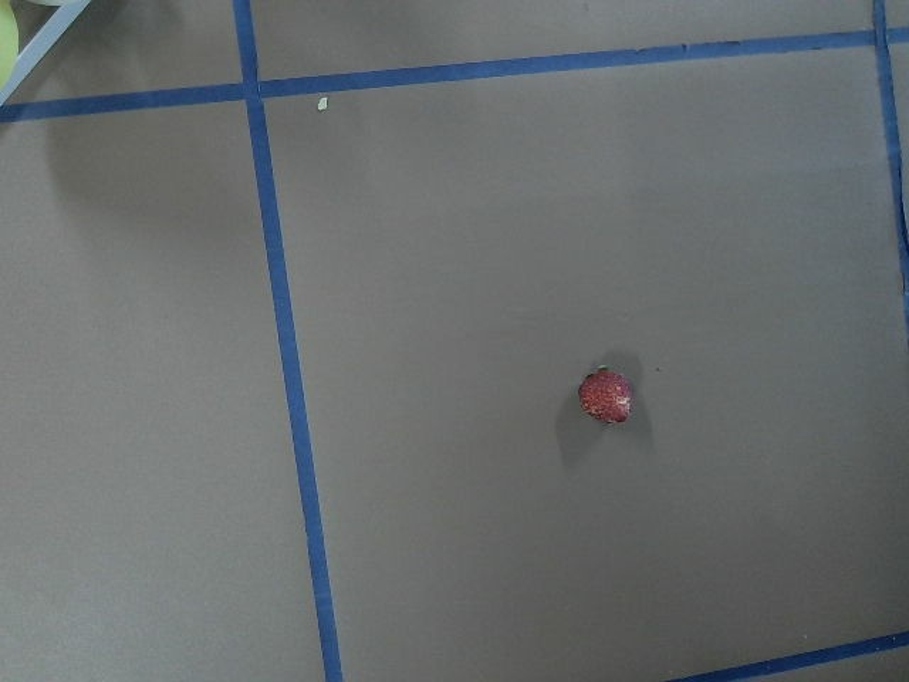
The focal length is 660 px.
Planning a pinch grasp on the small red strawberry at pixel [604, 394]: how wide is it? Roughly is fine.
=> approximately 0.03m
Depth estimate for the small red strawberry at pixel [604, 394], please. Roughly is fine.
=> approximately 0.38m
